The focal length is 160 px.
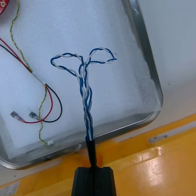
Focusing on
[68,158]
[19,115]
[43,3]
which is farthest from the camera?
[68,158]

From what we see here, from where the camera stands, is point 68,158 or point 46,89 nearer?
point 46,89

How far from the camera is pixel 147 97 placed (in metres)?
0.237

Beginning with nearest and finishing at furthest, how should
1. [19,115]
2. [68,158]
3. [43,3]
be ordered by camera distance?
[43,3] < [19,115] < [68,158]

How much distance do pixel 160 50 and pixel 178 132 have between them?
124 mm

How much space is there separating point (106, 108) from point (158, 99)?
7.7cm

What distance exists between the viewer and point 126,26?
8.83 inches

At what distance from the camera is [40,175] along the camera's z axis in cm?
25.7

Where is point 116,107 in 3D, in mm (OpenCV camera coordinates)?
(28, 15, 252)

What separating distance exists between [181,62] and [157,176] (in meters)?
0.206

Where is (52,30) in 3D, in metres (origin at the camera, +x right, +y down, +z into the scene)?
(-0.062, -0.093, 0.218)

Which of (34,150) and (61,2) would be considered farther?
(34,150)

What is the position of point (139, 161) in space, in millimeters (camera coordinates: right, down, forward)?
(53, 82, 211)

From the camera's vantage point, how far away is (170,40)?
0.803 feet

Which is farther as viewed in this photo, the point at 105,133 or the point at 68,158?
the point at 68,158

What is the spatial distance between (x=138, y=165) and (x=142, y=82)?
0.150 meters

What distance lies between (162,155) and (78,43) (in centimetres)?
23.6

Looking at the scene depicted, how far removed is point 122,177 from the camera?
29.1cm

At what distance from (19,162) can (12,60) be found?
0.148 m

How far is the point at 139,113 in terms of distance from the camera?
24.5 centimetres

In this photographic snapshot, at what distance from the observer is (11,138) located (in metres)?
0.247

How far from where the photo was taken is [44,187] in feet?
0.686

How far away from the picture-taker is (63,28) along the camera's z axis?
0.219 m
